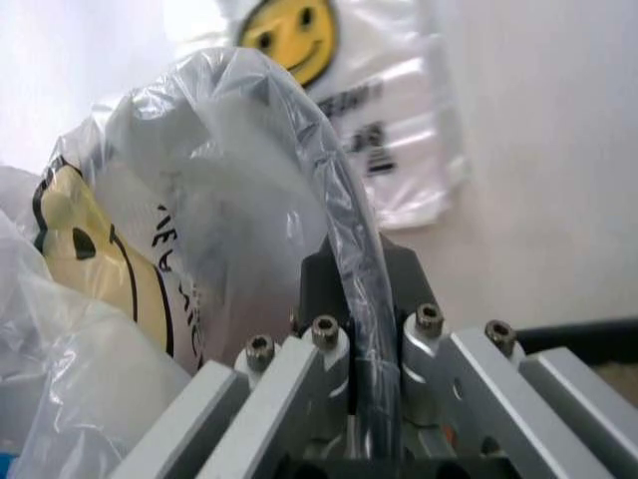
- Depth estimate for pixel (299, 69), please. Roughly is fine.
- Around 15 inches
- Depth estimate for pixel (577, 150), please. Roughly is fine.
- Around 13 inches
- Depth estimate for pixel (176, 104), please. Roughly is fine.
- Around 5 inches
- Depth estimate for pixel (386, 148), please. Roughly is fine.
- Around 15 inches
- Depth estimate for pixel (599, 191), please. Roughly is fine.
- Around 13 inches
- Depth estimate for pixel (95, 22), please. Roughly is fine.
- Around 20 inches
